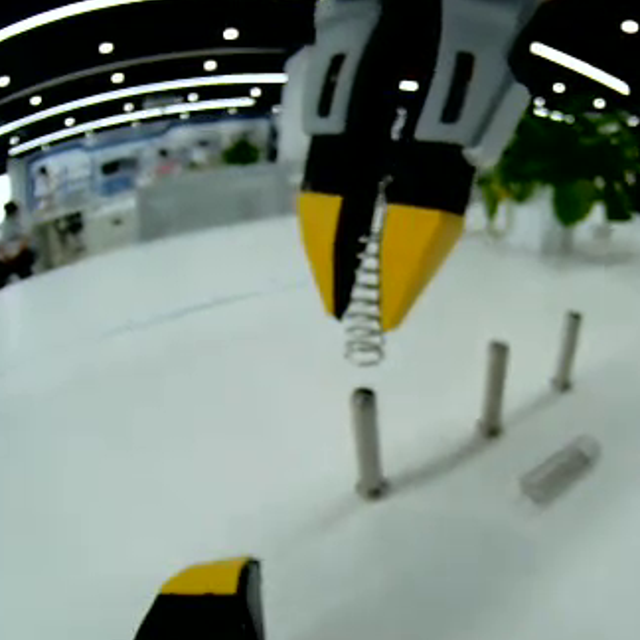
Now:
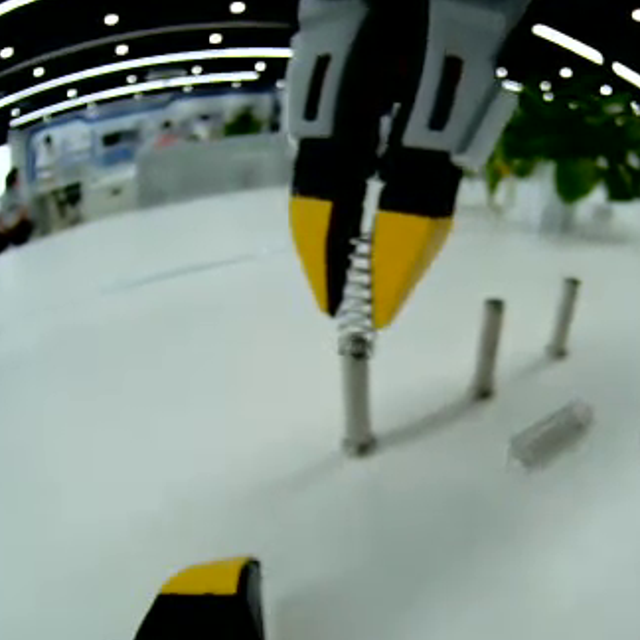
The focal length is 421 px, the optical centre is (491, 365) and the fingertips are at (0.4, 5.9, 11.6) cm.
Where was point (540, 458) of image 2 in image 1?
[549, 494]
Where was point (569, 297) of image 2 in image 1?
[572, 331]
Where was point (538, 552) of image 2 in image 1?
[547, 585]
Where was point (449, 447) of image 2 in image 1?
[459, 487]
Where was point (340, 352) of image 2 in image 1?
[350, 407]
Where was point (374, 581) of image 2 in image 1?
[387, 618]
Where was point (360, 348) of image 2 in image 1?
[369, 403]
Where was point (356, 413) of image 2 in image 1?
[367, 457]
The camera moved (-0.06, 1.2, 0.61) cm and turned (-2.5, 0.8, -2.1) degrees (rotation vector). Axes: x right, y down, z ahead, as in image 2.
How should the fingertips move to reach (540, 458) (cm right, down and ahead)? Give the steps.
Same point in image 1: (549, 494)
Lens distortion: too large to triangulate
Depth ~ 20.5 cm
Right of the camera = (x - centre x) * depth / focal length = (540 - 491) * 20.5 / 421 = 2.4 cm
Down from the camera = (y - centre y) * depth / focal length = (458 - 365) * 20.5 / 421 = 4.5 cm
From the fingertips = (right, down, depth) - fingertips = (2.4, 4.5, 20.5) - (0.4, 5.9, 11.6) = (2.0, -1.4, 8.9) cm
Between the fingers? no
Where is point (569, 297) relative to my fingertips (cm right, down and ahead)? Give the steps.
Same point in image 1: (572, 331)
Lens distortion: too large to triangulate
Depth ~ 28.1 cm
Right of the camera ~ 5.4 cm
Down from the camera ~ -4.7 cm
From the fingertips = (right, down, depth) - fingertips = (5.4, -4.7, 28.1) - (0.4, 5.9, 11.6) = (5.0, -10.6, 16.5) cm
Between the fingers? no
